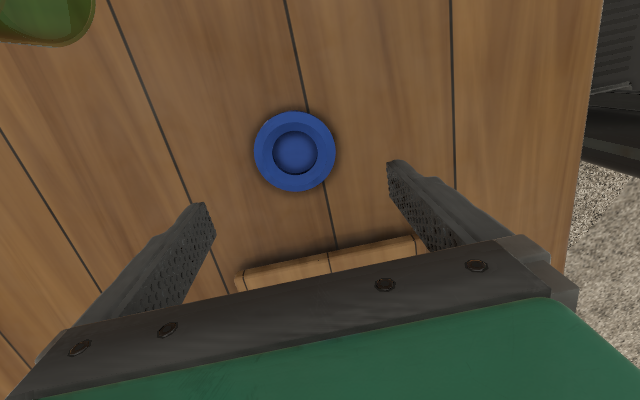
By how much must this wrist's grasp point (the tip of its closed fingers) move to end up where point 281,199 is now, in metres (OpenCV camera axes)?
(-0.022, 0.000, 0.090)

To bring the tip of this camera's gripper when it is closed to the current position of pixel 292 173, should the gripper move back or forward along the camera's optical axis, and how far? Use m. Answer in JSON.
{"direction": "forward", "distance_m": 0.078}

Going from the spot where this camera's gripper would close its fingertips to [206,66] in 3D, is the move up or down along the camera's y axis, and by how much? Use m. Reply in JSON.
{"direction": "up", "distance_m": 0.101}

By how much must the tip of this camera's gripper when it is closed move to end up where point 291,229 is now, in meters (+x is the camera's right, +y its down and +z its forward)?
(-0.014, 0.029, 0.103)

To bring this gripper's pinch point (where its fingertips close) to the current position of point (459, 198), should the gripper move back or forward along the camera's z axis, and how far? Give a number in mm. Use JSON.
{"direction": "back", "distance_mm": 66}

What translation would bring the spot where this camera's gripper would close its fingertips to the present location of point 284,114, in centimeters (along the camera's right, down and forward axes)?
(-1.5, -6.7, 5.3)

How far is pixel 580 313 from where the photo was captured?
139.9 centimetres

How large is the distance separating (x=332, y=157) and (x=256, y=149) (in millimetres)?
63

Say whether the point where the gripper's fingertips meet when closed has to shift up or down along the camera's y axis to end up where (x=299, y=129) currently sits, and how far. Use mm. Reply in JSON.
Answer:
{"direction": "up", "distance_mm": 57}

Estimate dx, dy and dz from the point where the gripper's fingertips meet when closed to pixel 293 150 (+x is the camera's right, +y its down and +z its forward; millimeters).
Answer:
(-10, -42, 71)

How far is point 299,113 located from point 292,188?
0.207ft

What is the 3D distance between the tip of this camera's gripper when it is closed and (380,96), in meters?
0.121

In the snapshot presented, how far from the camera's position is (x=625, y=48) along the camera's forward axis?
71.4 centimetres

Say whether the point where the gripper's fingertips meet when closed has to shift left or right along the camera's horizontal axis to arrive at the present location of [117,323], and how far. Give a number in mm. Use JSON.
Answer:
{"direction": "left", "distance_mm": 37}

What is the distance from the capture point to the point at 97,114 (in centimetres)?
23.7

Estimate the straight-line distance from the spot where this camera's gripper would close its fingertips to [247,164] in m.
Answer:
0.095

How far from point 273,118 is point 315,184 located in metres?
0.065

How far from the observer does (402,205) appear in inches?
6.28

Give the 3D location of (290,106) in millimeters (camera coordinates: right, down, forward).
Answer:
(-24, -76, 245)

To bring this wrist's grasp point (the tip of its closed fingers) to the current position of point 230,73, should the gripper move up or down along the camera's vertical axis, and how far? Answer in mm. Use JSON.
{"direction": "up", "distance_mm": 97}
